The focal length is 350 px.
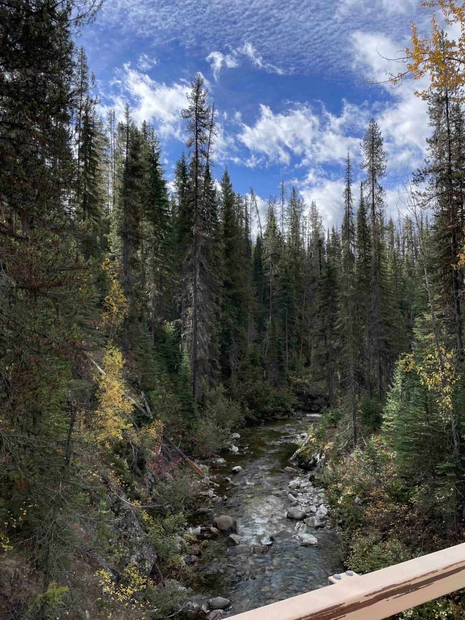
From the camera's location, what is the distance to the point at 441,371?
8523 mm

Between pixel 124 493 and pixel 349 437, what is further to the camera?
pixel 349 437

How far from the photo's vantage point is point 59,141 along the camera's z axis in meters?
6.14

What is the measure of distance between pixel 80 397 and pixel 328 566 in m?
9.30

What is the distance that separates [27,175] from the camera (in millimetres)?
5805

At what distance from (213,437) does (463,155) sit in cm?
1827

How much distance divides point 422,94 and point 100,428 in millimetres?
11959

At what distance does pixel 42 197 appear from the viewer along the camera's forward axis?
5961mm

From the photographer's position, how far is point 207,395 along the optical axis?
1001 inches

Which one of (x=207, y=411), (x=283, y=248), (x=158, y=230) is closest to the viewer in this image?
(x=207, y=411)

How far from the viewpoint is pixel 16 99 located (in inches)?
222

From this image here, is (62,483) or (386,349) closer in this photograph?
(62,483)

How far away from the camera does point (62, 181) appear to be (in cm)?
633

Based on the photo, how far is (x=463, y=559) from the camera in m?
1.57

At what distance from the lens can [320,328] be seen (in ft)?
101

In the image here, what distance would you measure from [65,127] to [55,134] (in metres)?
0.64

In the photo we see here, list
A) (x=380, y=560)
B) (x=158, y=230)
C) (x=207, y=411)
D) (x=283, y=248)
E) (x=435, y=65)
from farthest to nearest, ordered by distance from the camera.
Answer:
(x=283, y=248) → (x=158, y=230) → (x=207, y=411) → (x=380, y=560) → (x=435, y=65)

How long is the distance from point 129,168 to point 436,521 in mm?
23291

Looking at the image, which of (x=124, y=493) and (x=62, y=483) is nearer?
(x=62, y=483)

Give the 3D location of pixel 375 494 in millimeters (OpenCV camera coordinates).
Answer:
(4692, 6024, 11383)

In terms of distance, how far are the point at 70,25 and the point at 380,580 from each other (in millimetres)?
8502

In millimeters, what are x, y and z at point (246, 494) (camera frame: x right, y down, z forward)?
(610, 8032, 15109)

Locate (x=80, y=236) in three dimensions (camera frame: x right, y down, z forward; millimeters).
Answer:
(-8149, -3931, 18641)
